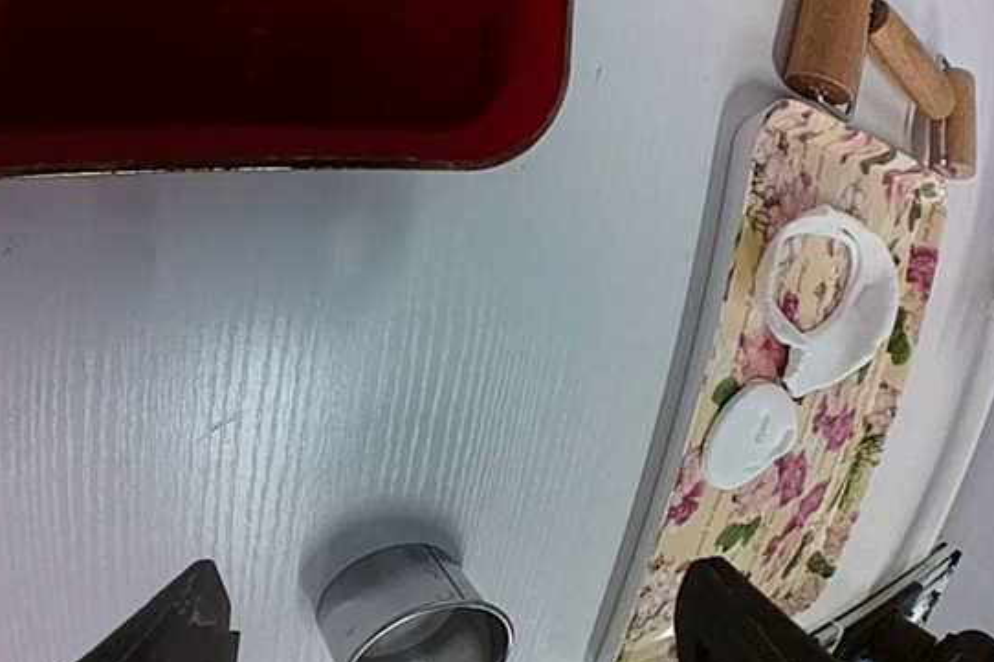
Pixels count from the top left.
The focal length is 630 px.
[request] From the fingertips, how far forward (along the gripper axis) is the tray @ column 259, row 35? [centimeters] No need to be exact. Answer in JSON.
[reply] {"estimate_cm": 9}
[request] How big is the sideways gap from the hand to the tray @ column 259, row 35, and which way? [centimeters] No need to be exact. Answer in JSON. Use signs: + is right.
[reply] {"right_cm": -5}
